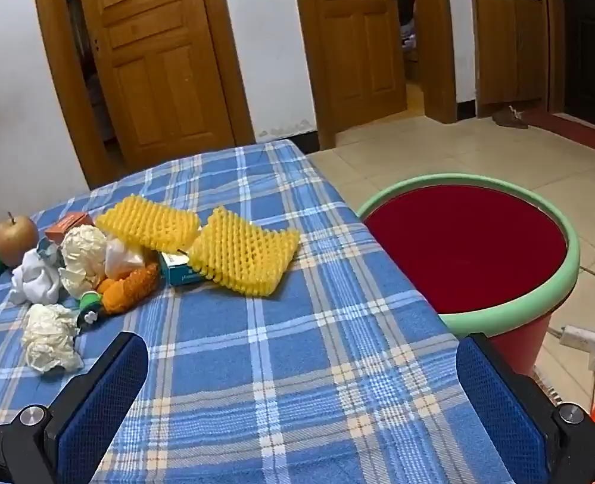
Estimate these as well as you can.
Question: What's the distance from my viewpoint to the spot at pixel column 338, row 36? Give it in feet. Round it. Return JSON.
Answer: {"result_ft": 7}

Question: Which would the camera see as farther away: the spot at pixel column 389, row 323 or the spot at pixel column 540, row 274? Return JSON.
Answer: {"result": "spot at pixel column 540, row 274"}

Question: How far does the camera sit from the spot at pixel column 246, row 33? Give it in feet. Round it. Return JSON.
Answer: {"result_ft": 5}

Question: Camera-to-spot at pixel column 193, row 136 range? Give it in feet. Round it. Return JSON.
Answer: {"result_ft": 7}

